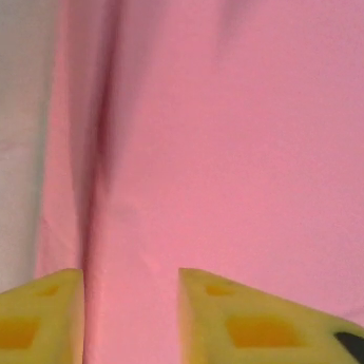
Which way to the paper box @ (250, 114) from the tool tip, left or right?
Relative to my fingers, the paper box @ (250, 114) is on my right.

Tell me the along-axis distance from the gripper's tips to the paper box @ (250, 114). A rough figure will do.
The along-axis distance from the fingertips to the paper box @ (250, 114) works out to 0.07 m.

